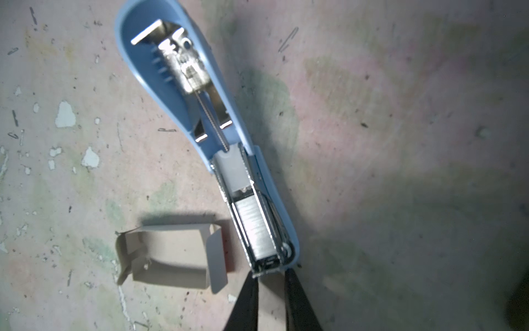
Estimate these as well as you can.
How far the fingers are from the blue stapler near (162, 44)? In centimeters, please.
10.3 centimeters
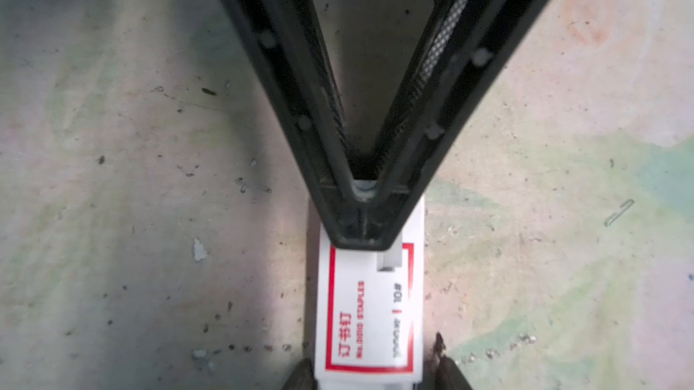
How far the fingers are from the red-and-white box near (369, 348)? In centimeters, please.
1.3 centimeters
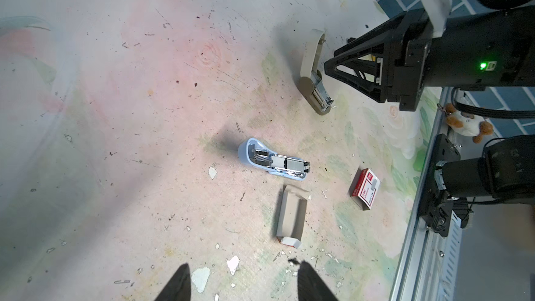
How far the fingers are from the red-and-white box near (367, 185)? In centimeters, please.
28.5 centimeters
